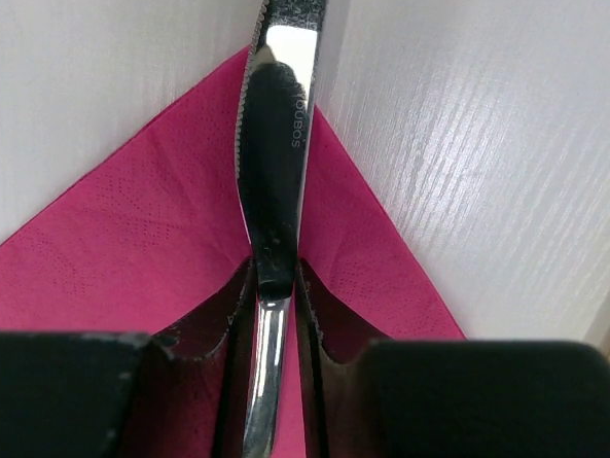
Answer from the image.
Q1. Panning which way, left or right, would be sensible if you want the pink napkin at pixel (144, 238) centred in the shot?
A1. left

Q2. Someone sees this photo directly on a screen. Which half, left or right, should they look at to find the part of the pink napkin at pixel (144, 238)?
A2. left

